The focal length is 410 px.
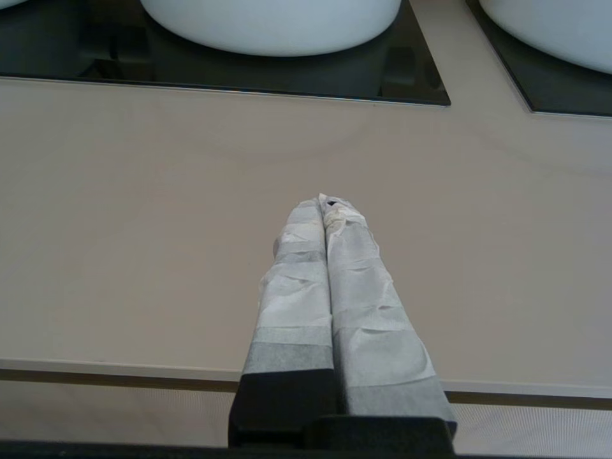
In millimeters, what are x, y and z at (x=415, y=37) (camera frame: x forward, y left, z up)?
(474, -126, 220)

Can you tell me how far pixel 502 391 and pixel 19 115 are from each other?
0.417 m

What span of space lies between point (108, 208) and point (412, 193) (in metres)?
0.225

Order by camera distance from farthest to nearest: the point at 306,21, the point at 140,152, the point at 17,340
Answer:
the point at 306,21 → the point at 140,152 → the point at 17,340

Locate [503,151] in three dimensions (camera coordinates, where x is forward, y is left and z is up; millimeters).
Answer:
(361, -170, 68)

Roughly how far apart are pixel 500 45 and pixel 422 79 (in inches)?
5.15

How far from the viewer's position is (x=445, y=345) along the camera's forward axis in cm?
24.3

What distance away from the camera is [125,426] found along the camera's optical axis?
0.757 feet

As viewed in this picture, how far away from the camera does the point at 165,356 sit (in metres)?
0.223

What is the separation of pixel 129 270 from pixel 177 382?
0.080m

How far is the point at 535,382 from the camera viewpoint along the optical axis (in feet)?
0.767

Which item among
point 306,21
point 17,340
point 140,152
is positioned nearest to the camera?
point 17,340

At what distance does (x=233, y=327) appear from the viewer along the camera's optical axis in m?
0.238

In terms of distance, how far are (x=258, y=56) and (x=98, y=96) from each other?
163 mm

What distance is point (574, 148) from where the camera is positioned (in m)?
0.370

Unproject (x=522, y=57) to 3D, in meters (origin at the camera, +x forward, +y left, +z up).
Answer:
(0.462, -0.240, 0.191)

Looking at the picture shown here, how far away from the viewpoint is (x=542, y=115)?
39.8cm

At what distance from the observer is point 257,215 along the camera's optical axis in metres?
0.294

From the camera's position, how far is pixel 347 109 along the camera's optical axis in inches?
15.00

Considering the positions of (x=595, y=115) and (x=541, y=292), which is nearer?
(x=541, y=292)

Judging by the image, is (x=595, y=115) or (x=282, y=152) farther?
(x=595, y=115)

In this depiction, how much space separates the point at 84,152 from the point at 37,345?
0.163 m

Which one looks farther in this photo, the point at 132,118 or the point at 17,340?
the point at 132,118
